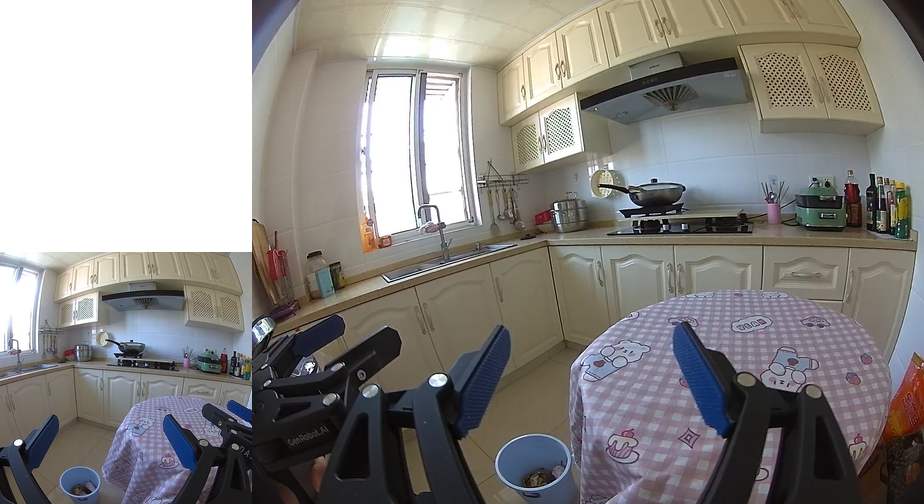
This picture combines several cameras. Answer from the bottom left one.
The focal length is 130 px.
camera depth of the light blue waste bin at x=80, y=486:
2ft.
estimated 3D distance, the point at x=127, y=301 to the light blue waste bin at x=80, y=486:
6ft.
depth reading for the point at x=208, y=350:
5ft.
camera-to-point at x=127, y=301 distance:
4ft.
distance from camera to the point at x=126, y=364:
5ft.
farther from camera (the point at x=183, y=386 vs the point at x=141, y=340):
The point at x=141, y=340.
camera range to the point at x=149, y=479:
1ft.
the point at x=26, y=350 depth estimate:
5ft.
